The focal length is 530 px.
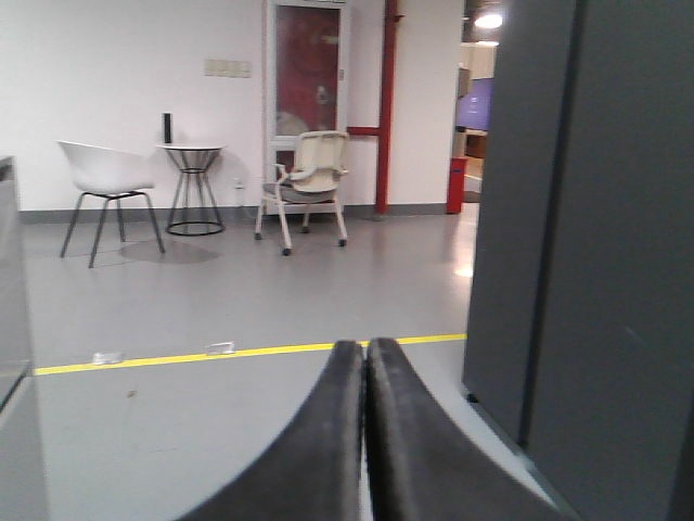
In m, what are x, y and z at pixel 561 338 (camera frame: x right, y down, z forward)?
(0.605, 0.269, 1.433)

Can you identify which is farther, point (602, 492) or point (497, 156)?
point (497, 156)

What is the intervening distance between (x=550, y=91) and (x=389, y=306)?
166.6cm

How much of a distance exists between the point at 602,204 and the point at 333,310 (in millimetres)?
1723

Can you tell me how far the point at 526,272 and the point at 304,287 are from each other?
1.750m

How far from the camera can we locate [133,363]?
2.222 meters

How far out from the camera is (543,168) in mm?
1476

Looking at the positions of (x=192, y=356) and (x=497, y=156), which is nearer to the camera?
(x=497, y=156)

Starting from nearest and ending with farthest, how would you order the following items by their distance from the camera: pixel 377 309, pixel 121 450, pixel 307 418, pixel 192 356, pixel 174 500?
pixel 307 418, pixel 174 500, pixel 121 450, pixel 192 356, pixel 377 309

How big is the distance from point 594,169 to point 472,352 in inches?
34.07

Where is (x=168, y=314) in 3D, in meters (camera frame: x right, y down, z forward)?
(-0.835, 0.392, 2.729)

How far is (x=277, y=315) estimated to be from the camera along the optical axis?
2735mm

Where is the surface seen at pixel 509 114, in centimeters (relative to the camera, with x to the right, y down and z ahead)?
(53.2, -37.1, 163.3)

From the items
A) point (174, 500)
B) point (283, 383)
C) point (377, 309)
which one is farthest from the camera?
point (377, 309)

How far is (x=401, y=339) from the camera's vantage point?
246.7 cm

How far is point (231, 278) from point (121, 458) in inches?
67.32

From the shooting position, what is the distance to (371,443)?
95 mm

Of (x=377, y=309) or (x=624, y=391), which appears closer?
(x=624, y=391)

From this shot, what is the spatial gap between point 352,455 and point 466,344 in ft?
6.508

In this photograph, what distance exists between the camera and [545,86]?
1457mm

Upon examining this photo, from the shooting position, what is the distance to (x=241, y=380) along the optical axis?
208.9 cm

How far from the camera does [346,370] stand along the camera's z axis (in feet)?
0.322

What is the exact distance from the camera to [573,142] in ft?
4.481
